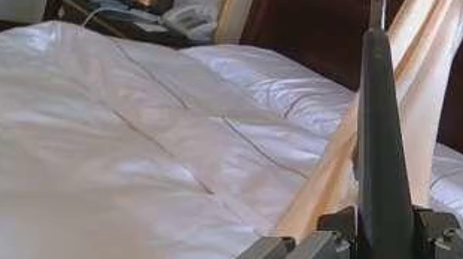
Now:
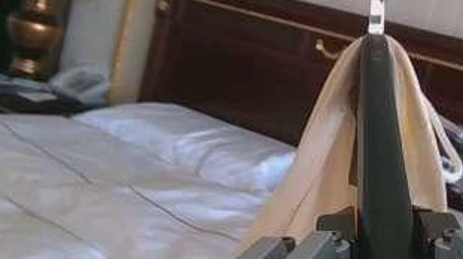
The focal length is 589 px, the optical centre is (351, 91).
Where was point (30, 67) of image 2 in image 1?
[147, 0]
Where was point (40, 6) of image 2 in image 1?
out of view
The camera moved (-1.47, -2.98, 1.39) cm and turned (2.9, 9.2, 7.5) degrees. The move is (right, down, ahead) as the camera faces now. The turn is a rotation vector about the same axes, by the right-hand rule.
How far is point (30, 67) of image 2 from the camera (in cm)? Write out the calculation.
Match in image 1: (147, 0)
Lens distortion: small
Without the rotation = (147, 0) rotated by (-2.9, -9.2, -7.5) degrees = (26, 60)
Disparity in y = 60 − 67 = -7 px, too small to triangulate
Depth ≈ 252.1 cm
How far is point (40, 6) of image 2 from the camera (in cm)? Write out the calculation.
Match in image 1: out of view, so can't triangulate
Depth ≈ 250.5 cm
